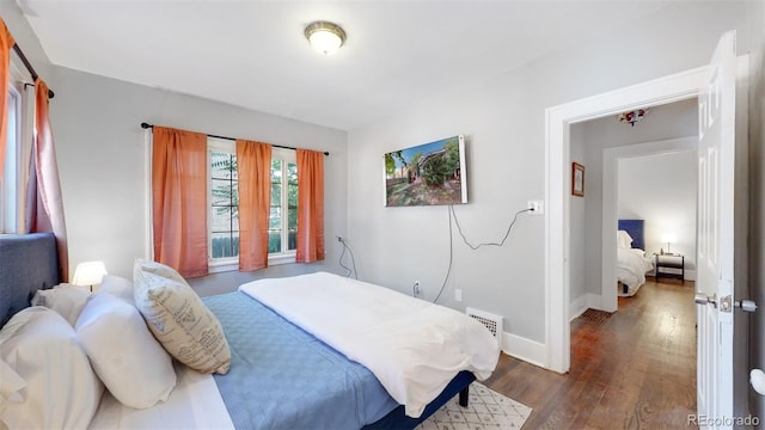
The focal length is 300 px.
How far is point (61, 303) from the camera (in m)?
1.352
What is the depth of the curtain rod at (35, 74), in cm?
177.8
